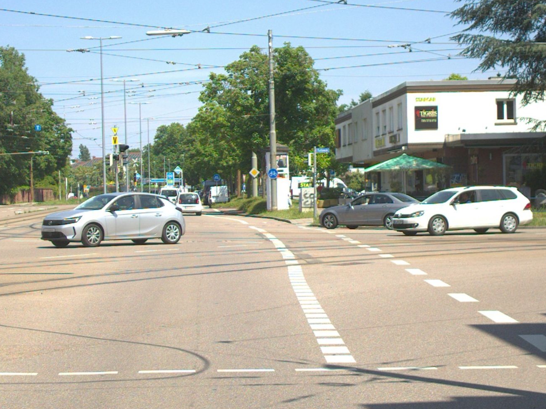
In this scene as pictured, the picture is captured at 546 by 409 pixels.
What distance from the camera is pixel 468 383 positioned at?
1125 centimetres

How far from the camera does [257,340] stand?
1432cm

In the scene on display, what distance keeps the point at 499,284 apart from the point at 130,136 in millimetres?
45068

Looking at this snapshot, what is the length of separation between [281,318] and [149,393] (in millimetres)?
5957

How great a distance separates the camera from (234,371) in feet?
39.1

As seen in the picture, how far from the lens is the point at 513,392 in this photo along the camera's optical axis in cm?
1086

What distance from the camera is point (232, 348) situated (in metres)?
13.7

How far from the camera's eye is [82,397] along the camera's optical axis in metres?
10.6

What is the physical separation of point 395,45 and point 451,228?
6.84 m

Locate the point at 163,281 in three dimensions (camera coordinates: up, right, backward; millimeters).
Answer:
(-1260, -1806, -23438)

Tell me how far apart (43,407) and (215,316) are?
6831 mm

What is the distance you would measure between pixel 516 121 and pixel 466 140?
13.0 feet

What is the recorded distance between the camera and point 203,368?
12231mm

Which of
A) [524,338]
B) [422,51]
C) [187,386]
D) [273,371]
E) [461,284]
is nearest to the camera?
[187,386]

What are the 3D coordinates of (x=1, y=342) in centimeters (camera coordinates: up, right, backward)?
(-138, -273, -1427)

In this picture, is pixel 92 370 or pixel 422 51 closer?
pixel 92 370

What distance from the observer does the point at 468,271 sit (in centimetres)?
2511

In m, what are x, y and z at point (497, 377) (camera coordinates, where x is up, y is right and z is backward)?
(-1.39, 1.81, -11.65)

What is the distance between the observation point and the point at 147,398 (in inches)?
414

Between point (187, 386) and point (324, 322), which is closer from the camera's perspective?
point (187, 386)

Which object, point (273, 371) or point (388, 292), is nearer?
point (273, 371)

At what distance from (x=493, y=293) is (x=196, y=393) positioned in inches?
402

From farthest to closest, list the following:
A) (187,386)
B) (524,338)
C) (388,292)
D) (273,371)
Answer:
(388,292) → (524,338) → (273,371) → (187,386)
